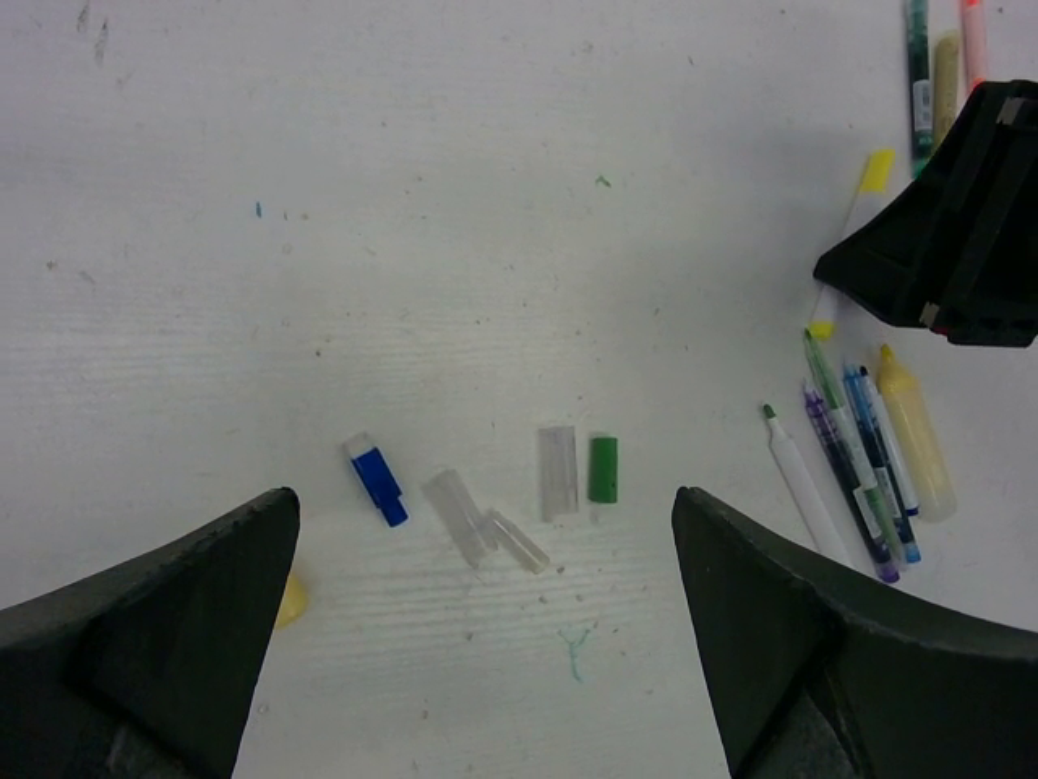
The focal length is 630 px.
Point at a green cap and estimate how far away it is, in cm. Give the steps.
Location: (604, 445)
Opposite edges: (603, 437), (603, 503)
Size in the image = 503 − 437 = 66 px
True size ≈ 3.1 cm
Depth = focal length × true size ÷ size in the image = 630 × 3.1 ÷ 66 = 29.6 cm
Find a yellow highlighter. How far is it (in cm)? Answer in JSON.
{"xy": [881, 166], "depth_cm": 36.8}
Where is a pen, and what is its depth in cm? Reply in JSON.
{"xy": [827, 434], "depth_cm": 33.9}
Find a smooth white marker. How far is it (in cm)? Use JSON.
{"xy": [784, 447], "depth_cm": 33.2}
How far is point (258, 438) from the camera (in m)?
0.26
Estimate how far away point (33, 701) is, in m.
0.07
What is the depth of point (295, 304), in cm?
26.3
